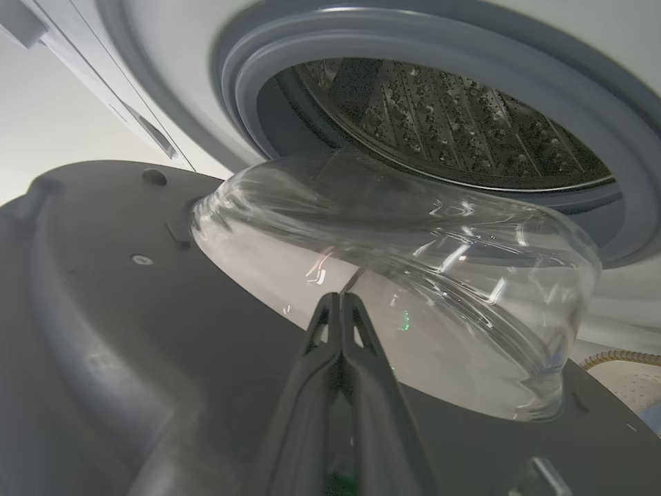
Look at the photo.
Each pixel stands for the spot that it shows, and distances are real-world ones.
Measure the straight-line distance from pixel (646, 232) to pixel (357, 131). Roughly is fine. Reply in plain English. The distance from pixel (646, 232) to pixel (357, 131) is 310 mm.
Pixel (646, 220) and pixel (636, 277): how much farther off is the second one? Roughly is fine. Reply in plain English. Seen from the camera, pixel (636, 277) lies further off than pixel (646, 220) by about 86 mm.
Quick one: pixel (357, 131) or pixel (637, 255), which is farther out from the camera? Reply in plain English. Checking pixel (637, 255) against pixel (357, 131), the farther from the camera turns out to be pixel (357, 131).
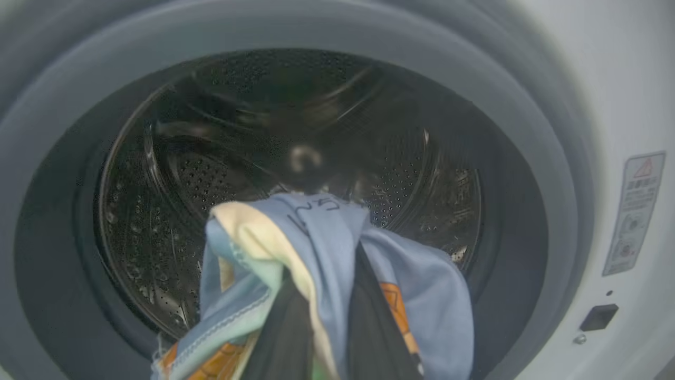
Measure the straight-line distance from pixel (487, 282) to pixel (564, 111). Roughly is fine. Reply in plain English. The distance from pixel (487, 282) to pixel (564, 111) is 130 mm.
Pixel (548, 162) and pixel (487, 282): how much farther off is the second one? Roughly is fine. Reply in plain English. Seen from the camera, pixel (487, 282) lies further off than pixel (548, 162) by about 77 mm.
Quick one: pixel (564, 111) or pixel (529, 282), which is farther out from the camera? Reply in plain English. Checking pixel (529, 282) against pixel (564, 111), the farther from the camera turns out to be pixel (529, 282).
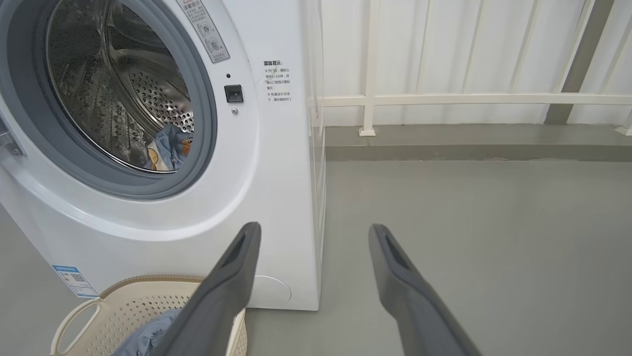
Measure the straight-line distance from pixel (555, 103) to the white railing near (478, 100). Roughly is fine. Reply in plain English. The distance from pixel (555, 103) to the white railing near (478, 100) is 394 mm.
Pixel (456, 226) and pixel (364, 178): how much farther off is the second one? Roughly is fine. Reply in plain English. Seen from the camera, pixel (364, 178) lies further off than pixel (456, 226) by about 248 mm.
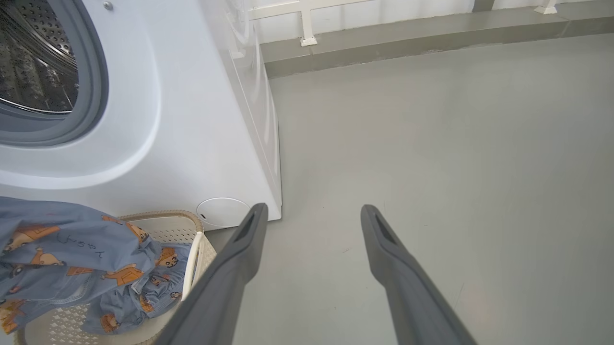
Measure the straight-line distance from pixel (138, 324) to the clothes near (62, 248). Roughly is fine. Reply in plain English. The distance from pixel (138, 324) to the clothes near (62, 248) is 227 mm.
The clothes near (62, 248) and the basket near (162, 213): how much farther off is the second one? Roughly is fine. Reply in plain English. Seen from the camera, the basket near (162, 213) lies further off than the clothes near (62, 248) by about 167 mm.
